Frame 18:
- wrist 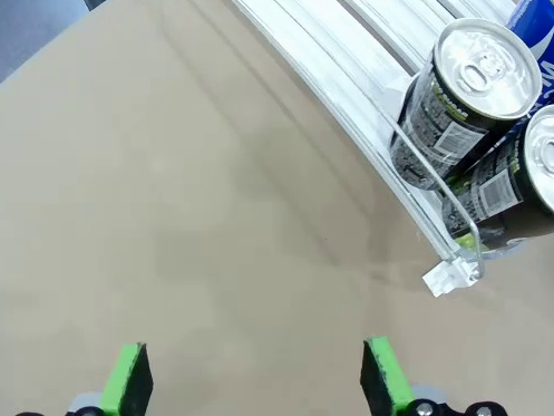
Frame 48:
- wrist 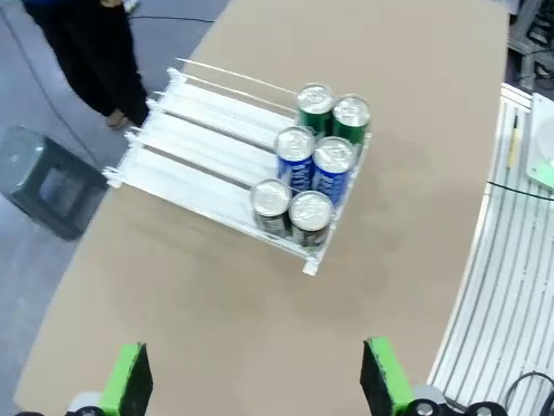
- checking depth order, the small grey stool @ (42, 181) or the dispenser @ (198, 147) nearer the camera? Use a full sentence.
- From the camera's viewpoint, the closer of the small grey stool @ (42, 181) and the dispenser @ (198, 147) is the dispenser.
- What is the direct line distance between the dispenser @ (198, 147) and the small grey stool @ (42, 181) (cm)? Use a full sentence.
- A string stretched from the dispenser @ (198, 147) to the small grey stool @ (42, 181) would measure 96.6 cm.
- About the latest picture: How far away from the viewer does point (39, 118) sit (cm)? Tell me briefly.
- The z-distance from the camera to point (39, 118) is 183.6 cm.
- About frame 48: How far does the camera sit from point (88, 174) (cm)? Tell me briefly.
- The z-distance from the camera to point (88, 174) is 153.4 cm.
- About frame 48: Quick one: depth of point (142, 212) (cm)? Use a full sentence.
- The distance from the camera to point (142, 212) comes out to 64.3 cm.
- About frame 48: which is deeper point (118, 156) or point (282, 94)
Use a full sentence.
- Ranking point (118, 156) and point (282, 94) by depth, the farther comes out as point (118, 156).
